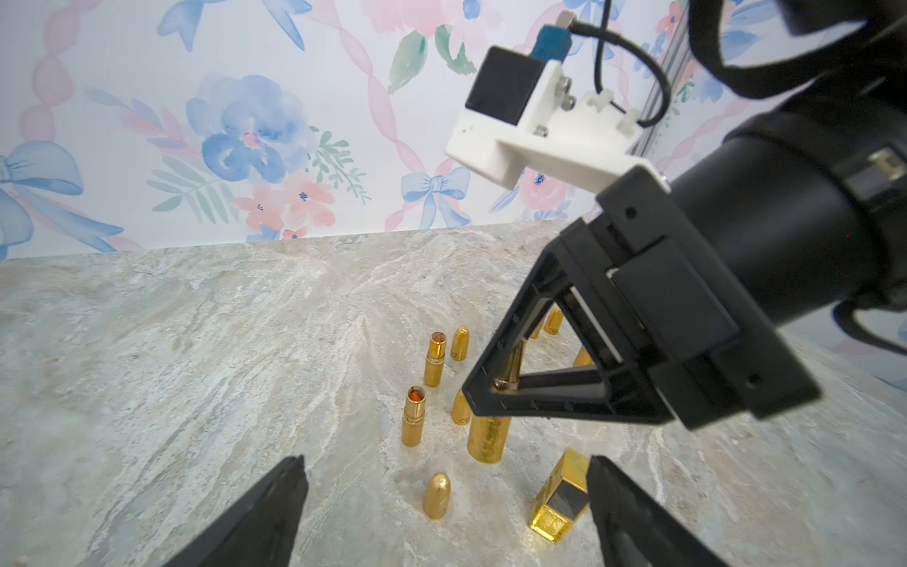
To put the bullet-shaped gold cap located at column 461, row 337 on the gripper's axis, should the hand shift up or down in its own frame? down
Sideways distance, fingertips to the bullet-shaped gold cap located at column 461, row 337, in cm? right 1.6cm
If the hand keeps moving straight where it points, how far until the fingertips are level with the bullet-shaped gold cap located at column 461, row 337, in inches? approx. 9.3in
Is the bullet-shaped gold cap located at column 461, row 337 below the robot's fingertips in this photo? no
